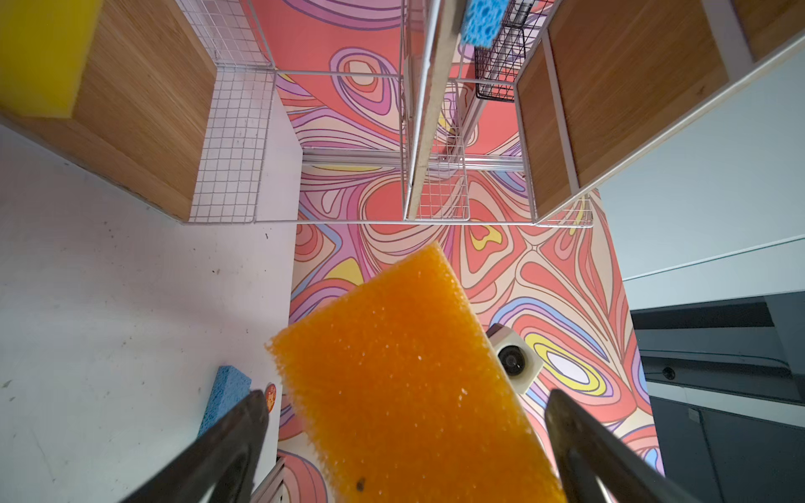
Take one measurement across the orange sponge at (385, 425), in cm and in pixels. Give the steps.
True size ≈ 6.0 cm
Edge pixels: (320, 457), (502, 369)
Size in pixels = √((502 - 320)² + (457 - 369)²) = 202 px
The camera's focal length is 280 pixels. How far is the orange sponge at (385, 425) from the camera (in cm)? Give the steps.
Distance = focal length × true size / size in pixels = 280 × 6.0 / 202 = 8.3 cm
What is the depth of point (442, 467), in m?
0.08
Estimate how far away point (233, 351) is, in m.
0.42
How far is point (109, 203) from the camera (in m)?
0.23
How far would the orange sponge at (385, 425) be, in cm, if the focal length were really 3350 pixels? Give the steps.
Distance = focal length × true size / size in pixels = 3350 × 6.0 / 202 = 99.5 cm
